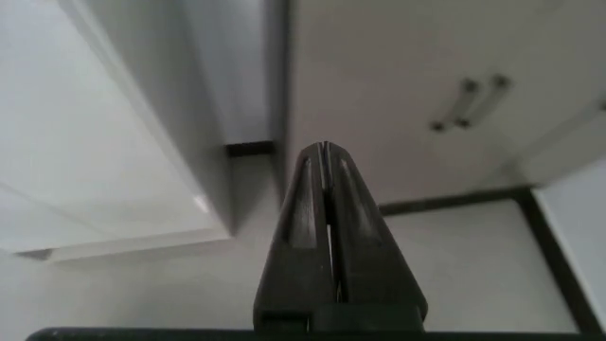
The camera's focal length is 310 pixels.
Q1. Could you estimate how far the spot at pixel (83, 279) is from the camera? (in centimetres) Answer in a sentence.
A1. The camera sees the spot at pixel (83, 279) at a depth of 94.7 centimetres.

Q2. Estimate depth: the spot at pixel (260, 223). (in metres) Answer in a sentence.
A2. The spot at pixel (260, 223) has a depth from the camera of 1.051 metres.

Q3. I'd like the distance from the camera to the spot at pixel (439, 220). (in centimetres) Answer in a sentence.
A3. The spot at pixel (439, 220) sits 112.1 centimetres from the camera.

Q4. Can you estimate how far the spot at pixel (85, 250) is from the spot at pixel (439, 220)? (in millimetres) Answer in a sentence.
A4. distance from the spot at pixel (439, 220) to the spot at pixel (85, 250) is roughly 1181 millimetres

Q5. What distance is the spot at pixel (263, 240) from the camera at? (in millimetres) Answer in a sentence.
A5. Along the camera's viewing axis, the spot at pixel (263, 240) is 1030 millimetres out.

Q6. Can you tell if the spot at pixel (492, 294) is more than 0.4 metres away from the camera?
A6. yes

